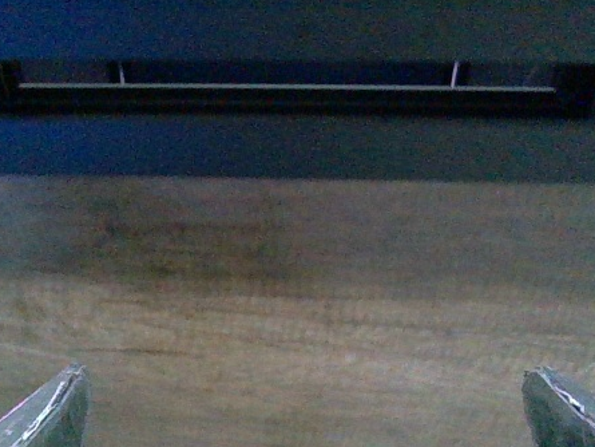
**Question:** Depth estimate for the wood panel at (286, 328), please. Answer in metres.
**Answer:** 0.263

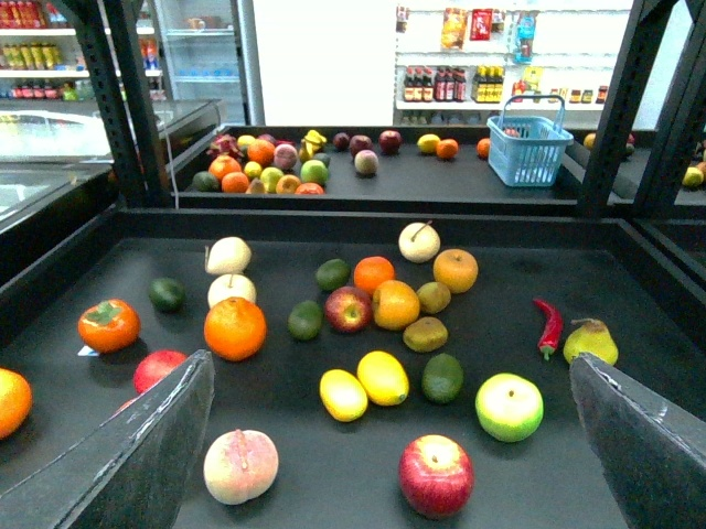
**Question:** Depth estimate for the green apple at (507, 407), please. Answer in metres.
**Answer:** 0.554

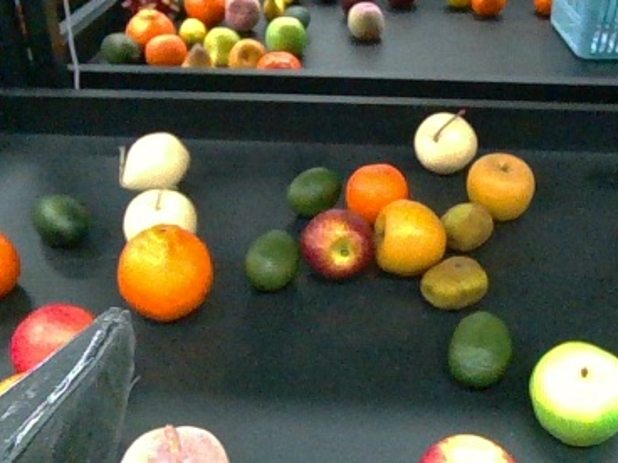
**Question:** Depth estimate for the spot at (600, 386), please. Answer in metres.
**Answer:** 0.555

